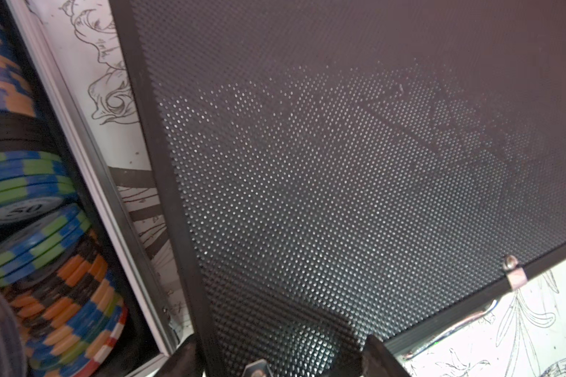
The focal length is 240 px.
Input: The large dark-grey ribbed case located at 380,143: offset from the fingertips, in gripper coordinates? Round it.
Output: 4cm right, 6cm up and 5cm forward
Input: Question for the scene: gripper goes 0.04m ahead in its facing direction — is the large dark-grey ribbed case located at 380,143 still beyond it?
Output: Yep
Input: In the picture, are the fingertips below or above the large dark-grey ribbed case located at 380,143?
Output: Below
